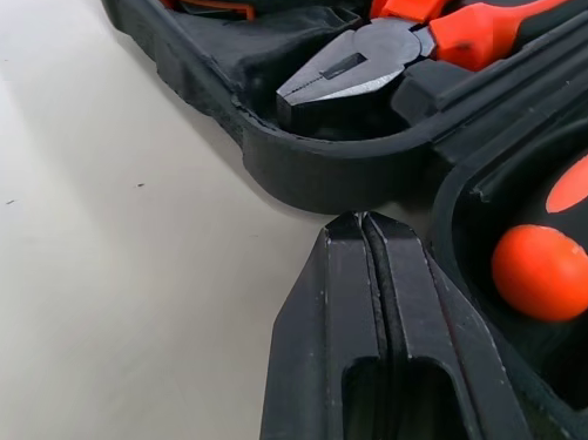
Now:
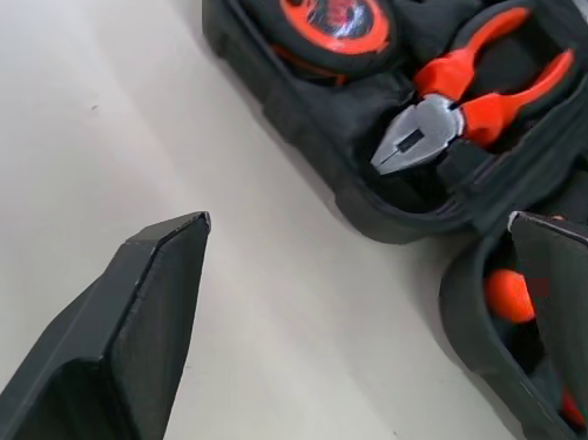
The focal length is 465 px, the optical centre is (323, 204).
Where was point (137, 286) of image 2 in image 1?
on the gripper
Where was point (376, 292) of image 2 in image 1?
out of view
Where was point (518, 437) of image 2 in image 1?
out of view
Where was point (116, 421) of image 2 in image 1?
on the gripper
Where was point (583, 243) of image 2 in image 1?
on the gripper
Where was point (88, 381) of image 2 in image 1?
on the gripper
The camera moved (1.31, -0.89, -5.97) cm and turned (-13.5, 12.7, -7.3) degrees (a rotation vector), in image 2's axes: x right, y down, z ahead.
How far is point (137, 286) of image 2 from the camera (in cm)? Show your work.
In image 1: it moves with the camera, so can't triangulate
Estimated depth: about 6.8 cm
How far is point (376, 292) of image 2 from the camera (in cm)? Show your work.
In image 1: out of view, so can't triangulate
Estimated depth: about 16.8 cm
